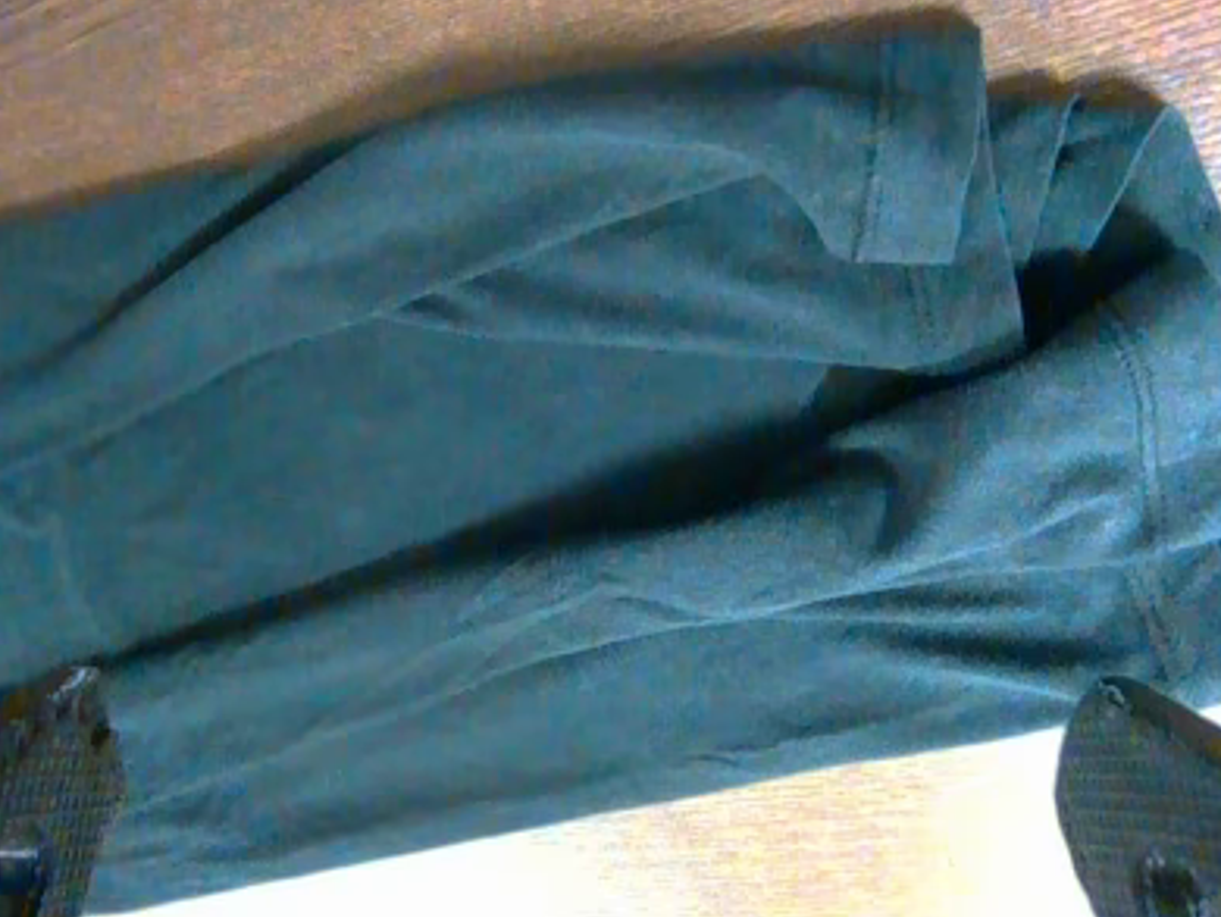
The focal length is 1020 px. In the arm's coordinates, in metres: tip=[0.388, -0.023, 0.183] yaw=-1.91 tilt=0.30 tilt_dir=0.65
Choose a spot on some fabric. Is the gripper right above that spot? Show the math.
Fabric: at (608, 445)
Spot straight below the gripper: (768, 315)
Error right in the image ≈ -0.045 m
Error up in the image ≈ -0.044 m
Image right, in the arm's axes = (cos(yaw), sin(yaw)) = (cos(-1.91), sin(-1.91)) = (-0.333, -0.943)
Image up, in the arm's axes = (-sin(yaw), cos(yaw)) = (0.943, -0.333)
Move = error right · image right + error up · image up = -0.045 · (-0.333, -0.943) + (-0.044) · (0.943, -0.333) = (-0.027, 0.057) m
Goal = tip + move = (0.388, -0.023) + (-0.027, 0.057) = (0.361, 0.034) m
Distance to move = √((-0.027)² + 0.057²) = 0.063 m
Lined up (within 0.02 m)? 0.063 ≥ 0.02, so no
